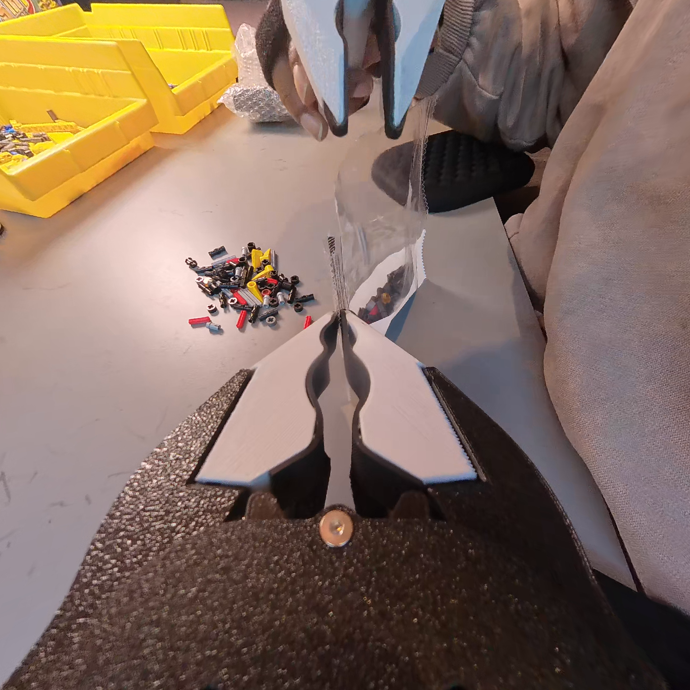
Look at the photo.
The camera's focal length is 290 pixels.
### Do you think the bubble-wrap bag at (254, 97) or the grey table at (112, 373) is closer to the camera?
1) the bubble-wrap bag 2) the grey table
2)

### If I'm looking through this camera, how far away is the spot at pixel (311, 31)?
1) 0.077 m 2) 0.052 m 3) 0.114 m
3)

### At what distance from the camera does the spot at pixel (412, 346) appear?
1) 0.215 m 2) 0.117 m 3) 0.395 m 4) 0.724 m
1)

### Compute the depth difference, the spot at pixel (30, 415) minus the spot at pixel (687, 91).
1) 0.095 m 2) 0.054 m 3) 0.295 m 4) 0.167 m
2)

### What's the z-distance of the spot at pixel (547, 314) from the camera?
1) 0.199 m 2) 0.120 m
1)

### Say which is nearer to the lens: the spot at pixel (599, 98) or the spot at pixel (337, 78).
1) the spot at pixel (337, 78) 2) the spot at pixel (599, 98)
1)

